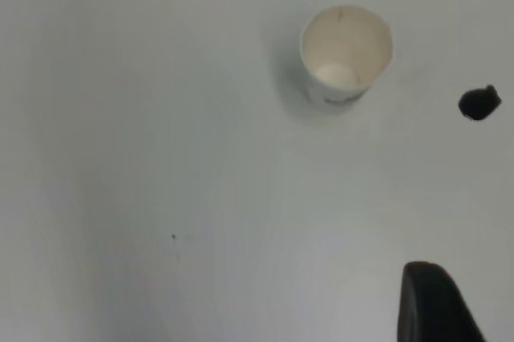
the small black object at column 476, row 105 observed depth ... 64.4 centimetres
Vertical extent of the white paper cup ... 11.2 centimetres
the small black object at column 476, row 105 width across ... 4.4 centimetres
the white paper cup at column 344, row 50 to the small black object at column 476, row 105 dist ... 16.4 centimetres
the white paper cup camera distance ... 59.9 centimetres
